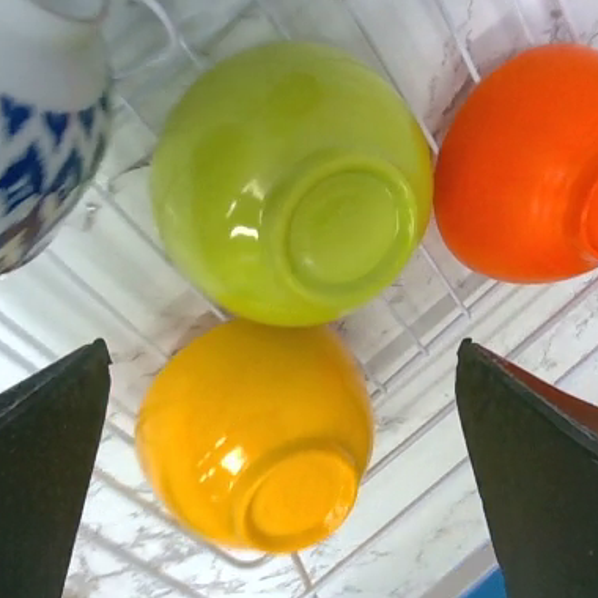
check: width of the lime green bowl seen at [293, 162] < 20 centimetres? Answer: Yes.
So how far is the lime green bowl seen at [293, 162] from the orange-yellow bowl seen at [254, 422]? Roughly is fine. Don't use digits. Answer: Ten centimetres.
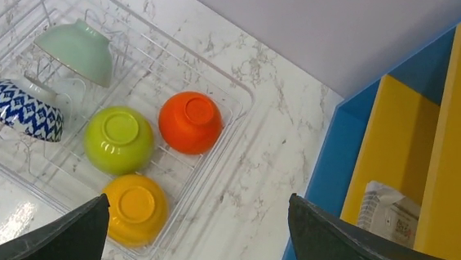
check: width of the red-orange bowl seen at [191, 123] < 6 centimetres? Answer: No.
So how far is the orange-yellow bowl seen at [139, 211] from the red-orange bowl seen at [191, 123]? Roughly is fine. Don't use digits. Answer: Sixteen centimetres.
